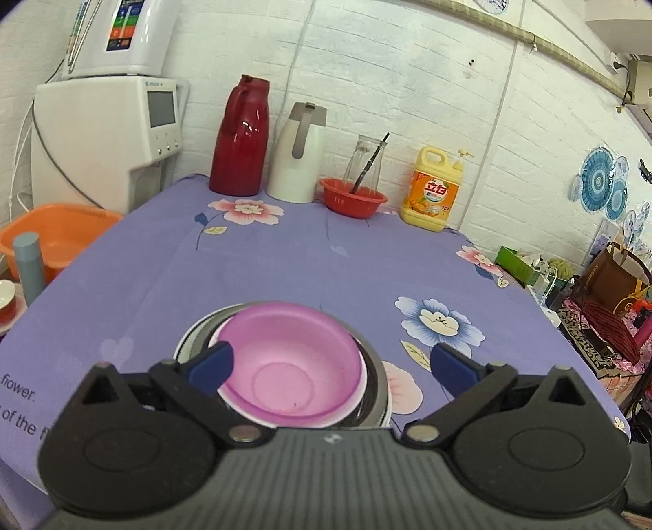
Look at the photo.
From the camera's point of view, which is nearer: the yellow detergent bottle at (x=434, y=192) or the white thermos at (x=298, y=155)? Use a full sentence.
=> Comparing how far the yellow detergent bottle at (x=434, y=192) and the white thermos at (x=298, y=155) are from the camera, the nearer is the white thermos.
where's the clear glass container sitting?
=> it's sitting in the small red bowl on the table.
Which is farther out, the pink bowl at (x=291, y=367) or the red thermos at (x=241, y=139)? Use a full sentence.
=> For the pink bowl at (x=291, y=367) versus the red thermos at (x=241, y=139), the deeper object is the red thermos.
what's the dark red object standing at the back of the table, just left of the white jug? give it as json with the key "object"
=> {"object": "thermos"}
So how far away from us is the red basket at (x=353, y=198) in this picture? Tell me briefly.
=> The red basket at (x=353, y=198) sits 70.8 centimetres from the camera.
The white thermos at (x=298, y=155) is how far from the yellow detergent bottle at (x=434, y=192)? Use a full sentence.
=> Measured in 3D, the distance from the yellow detergent bottle at (x=434, y=192) to the white thermos at (x=298, y=155) is 39.6 centimetres.
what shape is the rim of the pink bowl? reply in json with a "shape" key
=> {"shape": "round"}
